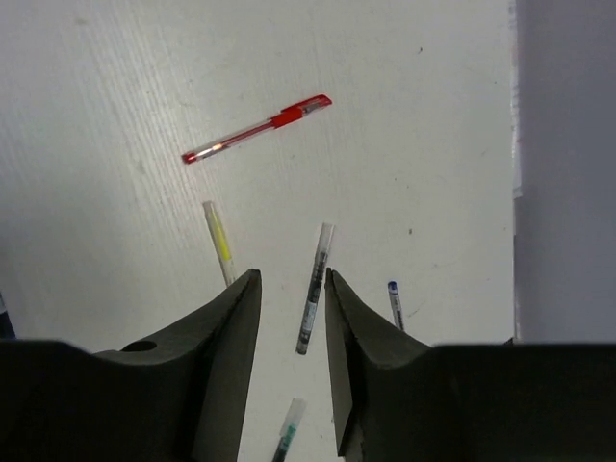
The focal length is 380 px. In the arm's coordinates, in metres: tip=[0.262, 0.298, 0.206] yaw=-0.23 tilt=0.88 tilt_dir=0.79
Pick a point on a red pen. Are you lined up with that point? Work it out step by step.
Red pen: at (294, 113)
Where the gripper would land, going straight down: (178, 222)
Offset right in the picture: about 0.105 m
Offset up in the picture: about 0.094 m
Picture right, in the arm's axes = (cos(yaw), sin(yaw)) = (cos(-0.23), sin(-0.23)) = (0.974, -0.228)
Picture up, in the arm's axes = (-sin(yaw), cos(yaw)) = (0.228, 0.974)
Move = offset right * picture right + offset up * picture up = 0.105 * (0.974, -0.228) + 0.094 * (0.228, 0.974) = (0.124, 0.068) m
Goal = tip + move = (0.262, 0.298) + (0.124, 0.068) = (0.386, 0.366) m
Length of the move = sqrt(0.124^2 + 0.068^2) = 0.141 m
Lined up (within 0.02 m)? 0.141 >= 0.02, so no
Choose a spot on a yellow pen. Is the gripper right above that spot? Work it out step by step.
Yellow pen: at (221, 245)
Where the gripper would land, going straight down: (178, 222)
Offset right in the picture: about 0.035 m
Offset up in the picture: about -0.024 m
Picture right, in the arm's axes = (cos(yaw), sin(yaw)) = (cos(-0.23), sin(-0.23)) = (0.974, -0.228)
Picture up, in the arm's axes = (-sin(yaw), cos(yaw)) = (0.228, 0.974)
Move = offset right * picture right + offset up * picture up = 0.035 * (0.974, -0.228) + (-0.024) * (0.228, 0.974) = (0.029, -0.031) m
Goal = tip + move = (0.262, 0.298) + (0.029, -0.031) = (0.291, 0.267) m
Length of the move = sqrt(0.029^2 + (-0.031)^2) = 0.042 m
Lined up (within 0.02 m)? 0.042 >= 0.02, so no
